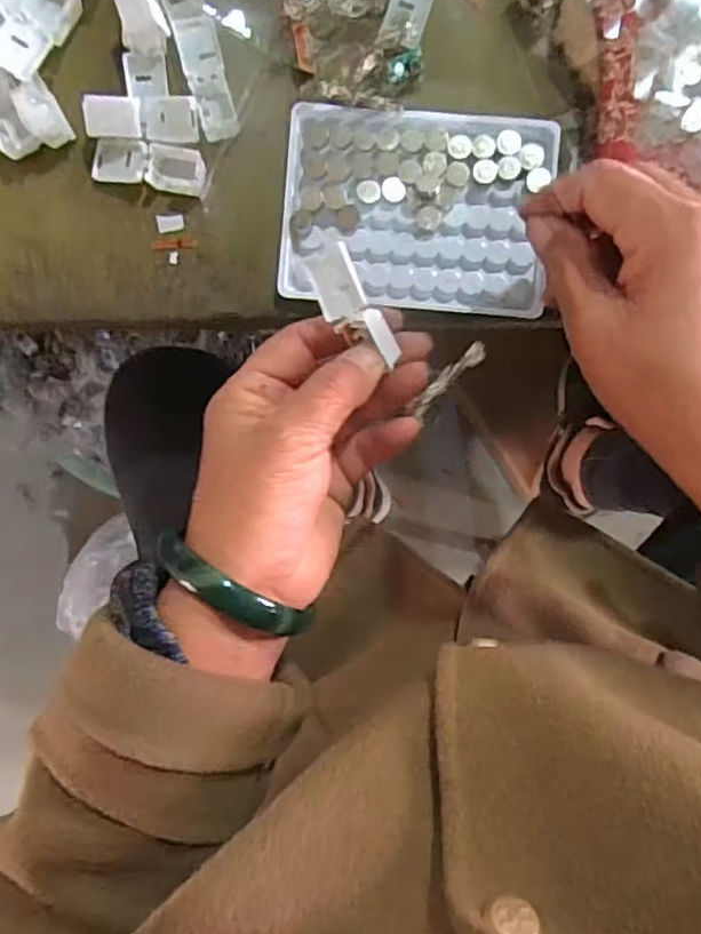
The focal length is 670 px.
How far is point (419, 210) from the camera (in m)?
0.321
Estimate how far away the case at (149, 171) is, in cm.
32.6
